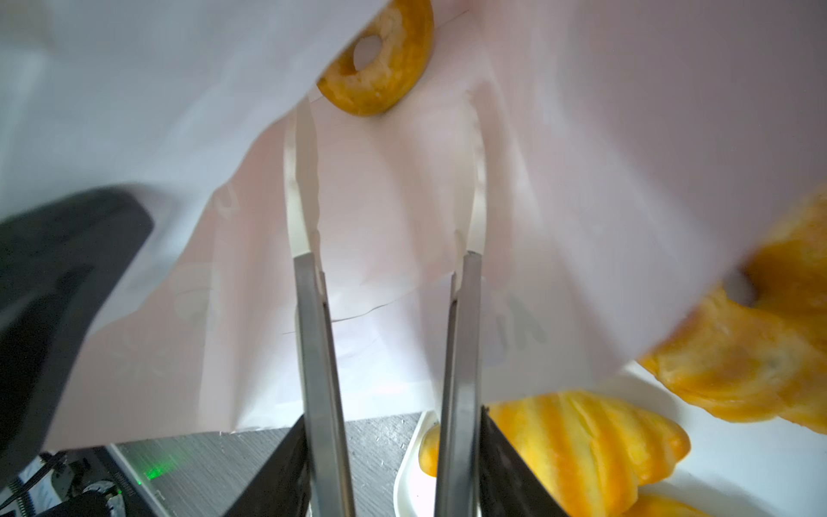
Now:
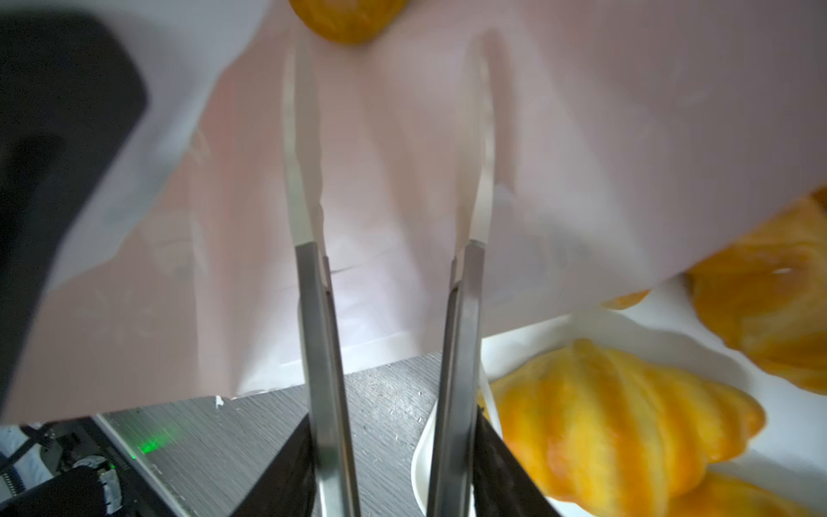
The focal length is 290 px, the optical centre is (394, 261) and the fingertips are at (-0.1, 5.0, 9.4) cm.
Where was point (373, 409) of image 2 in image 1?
[361, 436]
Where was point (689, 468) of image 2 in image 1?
[621, 487]
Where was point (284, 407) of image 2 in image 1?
[281, 435]
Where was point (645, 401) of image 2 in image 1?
[581, 425]
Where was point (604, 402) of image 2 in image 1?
[547, 426]
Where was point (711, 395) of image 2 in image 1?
[638, 421]
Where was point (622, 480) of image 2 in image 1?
[563, 496]
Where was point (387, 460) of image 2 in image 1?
[373, 485]
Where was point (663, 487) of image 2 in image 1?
[600, 504]
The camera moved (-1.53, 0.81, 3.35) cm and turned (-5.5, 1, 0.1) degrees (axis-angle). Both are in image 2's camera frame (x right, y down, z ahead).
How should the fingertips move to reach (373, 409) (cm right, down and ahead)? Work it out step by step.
Match in image 1: (361, 436)
Lens distortion: small
With the camera's turn undone = (361, 436) rotated by (5.5, -1, -0.1) degrees = (358, 400)
Disparity in x = 358 - 373 = -15 px
Pixels from centre = 358 - 394 = -36 px
Depth = (focal length * move right - pixels from centre * move ahead) / disparity = (290 * (-1.53) - (-36) * 3.35) / (-15) = (-443.7 - (-120.6)) / (-15) = -323.1 / (-15) = 21.5 cm
Right of the camera: about -1.5 cm
Down from the camera: about 10.3 cm
Offset = (right, down, depth) - fingertips = (-1.5, 10.3, 21.5) - (-0.1, 5.0, 9.4) = (-1.4, 5.3, 12.1) cm
Between the fingers? no
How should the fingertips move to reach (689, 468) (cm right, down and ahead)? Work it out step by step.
Match in image 1: (621, 487)
Lens distortion: small
With the camera's turn undone = (621, 487) rotated by (5.5, -1, -0.1) degrees = (599, 442)
Disparity in x = 599 - 689 = -90 px
Pixels from centre = 599 - 394 = 205 px
Depth = (focal length * move right - pixels from centre * move ahead) / disparity = (290 * (-1.53) - 205 * 3.35) / (-90) = (-443.7 - 686.75) / (-90) = -1130.45 / (-90) = 12.6 cm
Right of the camera: about 12.9 cm
Down from the camera: about 8.4 cm
Offset = (right, down, depth) - fingertips = (12.9, 8.4, 12.6) - (-0.1, 5.0, 9.4) = (13.0, 3.4, 3.2) cm
Between the fingers? no
